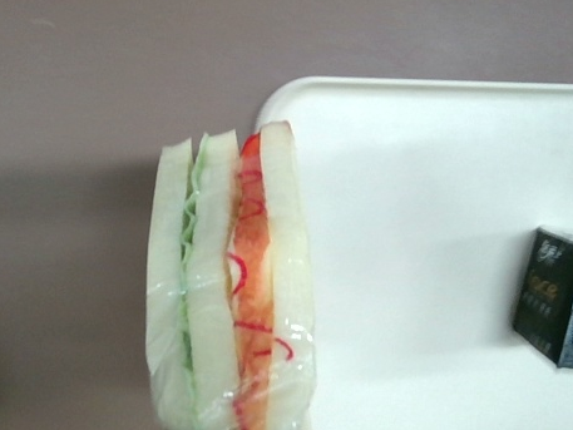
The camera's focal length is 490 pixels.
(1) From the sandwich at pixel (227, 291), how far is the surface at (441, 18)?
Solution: 23.6 centimeters
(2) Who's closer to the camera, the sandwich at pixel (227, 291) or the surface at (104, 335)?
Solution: The sandwich at pixel (227, 291)
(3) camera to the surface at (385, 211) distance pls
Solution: 30.6 centimeters
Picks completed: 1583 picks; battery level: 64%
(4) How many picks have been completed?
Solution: 1583 picks have been completed.
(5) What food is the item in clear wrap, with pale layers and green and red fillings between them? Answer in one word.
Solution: Sandwich
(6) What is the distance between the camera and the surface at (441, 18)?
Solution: 28.7 centimeters
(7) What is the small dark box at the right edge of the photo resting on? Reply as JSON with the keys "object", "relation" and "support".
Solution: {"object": "small dark box", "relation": "on", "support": "white tray"}
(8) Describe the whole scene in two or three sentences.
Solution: A sandwich in clear plastic wrap, with green and red fillings, is in front of the left edge of a white tray. A small dark box with light and gold-coloured printing is on the tray at the right edge of the view. The surface around the tray is a plain greyish brown.
